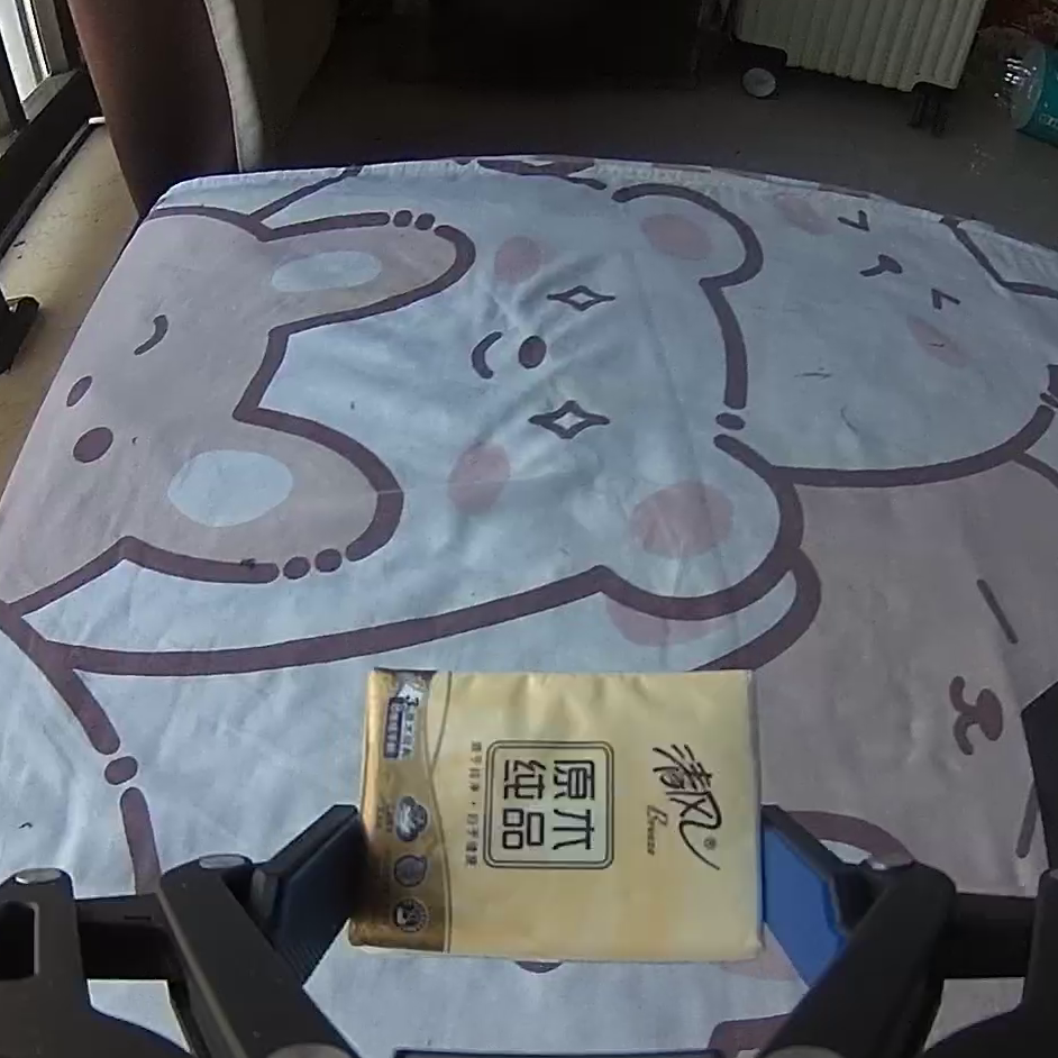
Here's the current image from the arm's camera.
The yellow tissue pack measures 68 mm across.
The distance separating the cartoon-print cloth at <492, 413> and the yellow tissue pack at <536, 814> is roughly 301 mm.
